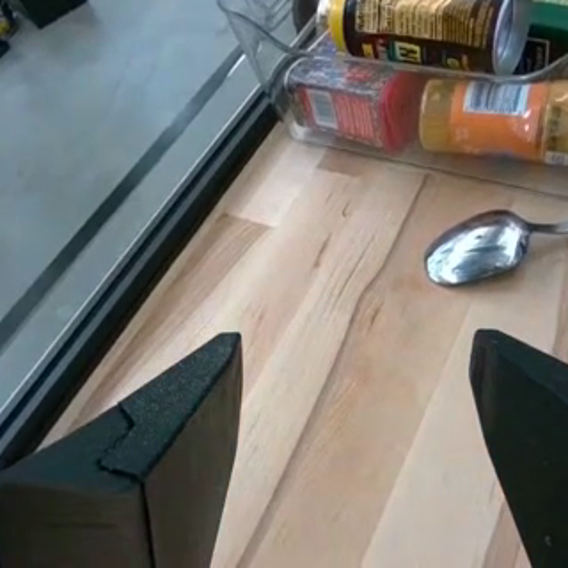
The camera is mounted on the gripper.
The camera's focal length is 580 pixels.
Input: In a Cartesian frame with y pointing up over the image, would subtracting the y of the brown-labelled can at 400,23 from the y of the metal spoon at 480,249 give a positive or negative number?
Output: negative
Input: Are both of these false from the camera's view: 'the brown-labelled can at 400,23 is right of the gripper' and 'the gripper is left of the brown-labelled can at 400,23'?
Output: no
